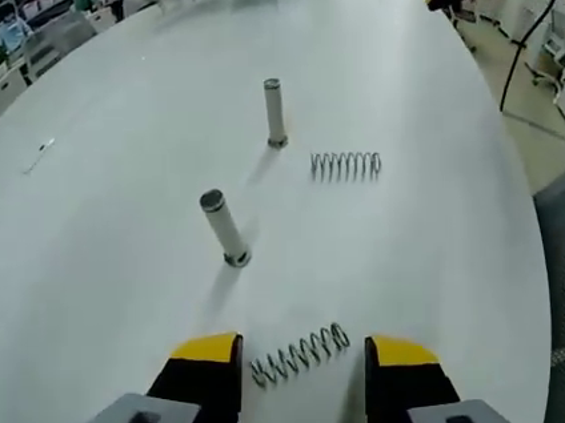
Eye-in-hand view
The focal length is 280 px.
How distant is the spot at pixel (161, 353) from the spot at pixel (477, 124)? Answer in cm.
34.5 cm
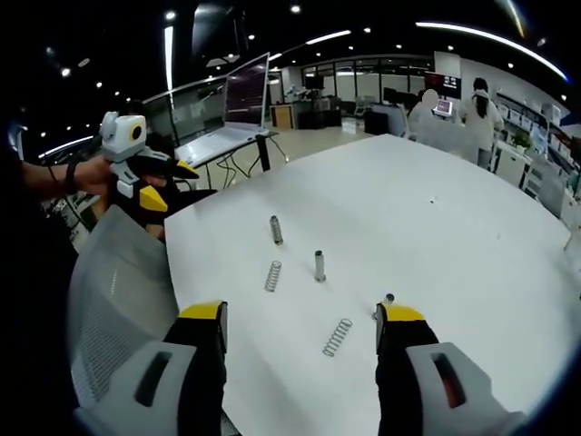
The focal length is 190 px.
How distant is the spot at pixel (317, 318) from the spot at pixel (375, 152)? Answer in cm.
71.2 cm
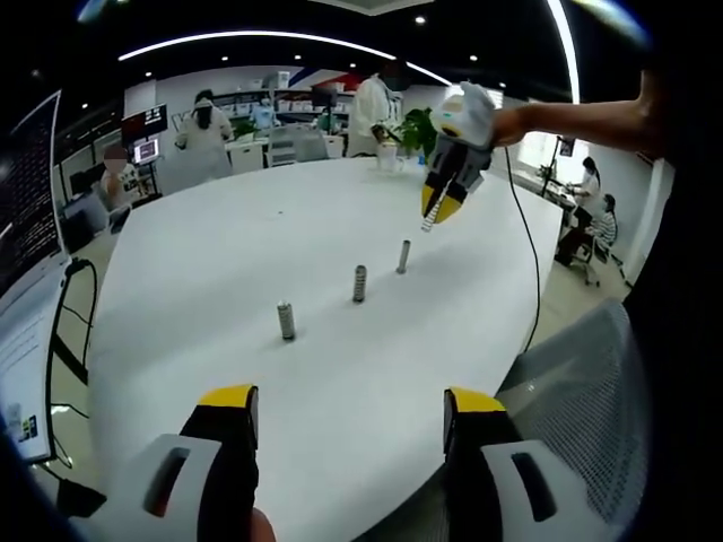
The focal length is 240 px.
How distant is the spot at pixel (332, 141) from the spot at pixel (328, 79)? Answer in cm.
331.5 cm
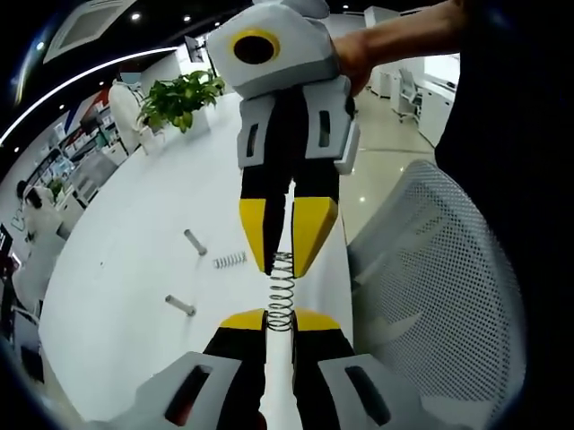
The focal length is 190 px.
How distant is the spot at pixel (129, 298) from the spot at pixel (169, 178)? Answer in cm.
39.4 cm
